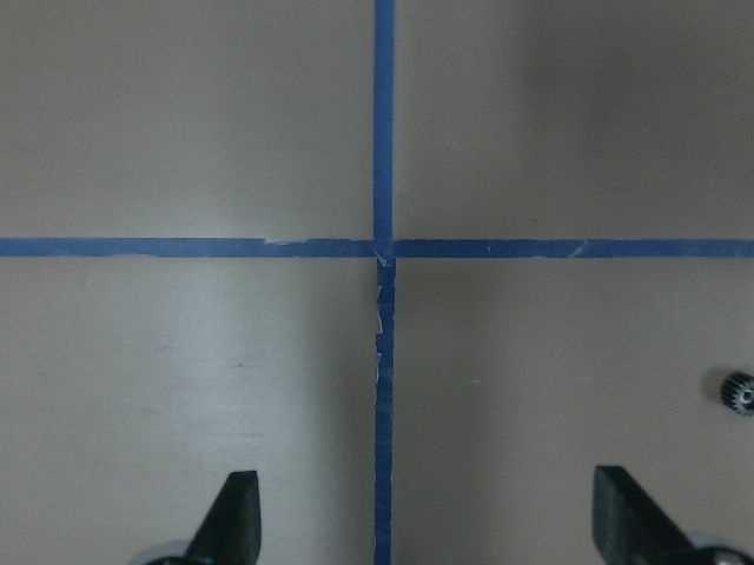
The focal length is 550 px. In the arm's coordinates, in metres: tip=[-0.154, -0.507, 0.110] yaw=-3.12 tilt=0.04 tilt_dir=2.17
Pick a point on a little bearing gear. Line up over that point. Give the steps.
Little bearing gear: at (732, 389)
Spot straight below the gripper: (399, 355)
Offset right in the picture: about 0.182 m
Offset up in the picture: about -0.023 m
Picture right, in the arm's axes = (cos(yaw), sin(yaw)) = (cos(-3.12), sin(-3.12)) = (-1.000, -0.022)
Picture up, in the arm's axes = (-sin(yaw), cos(yaw)) = (0.022, -1.000)
Move = offset right * picture right + offset up * picture up = 0.182 * (-1.000, -0.022) + (-0.023) * (0.022, -1.000) = (-0.183, 0.019) m
Goal = tip + move = (-0.154, -0.507) + (-0.183, 0.019) = (-0.337, -0.488) m
Distance to move = sqrt((-0.183)^2 + 0.019^2) = 0.184 m
Lined up to begin with (within 0.02 m)? 0.184 >= 0.02, so no
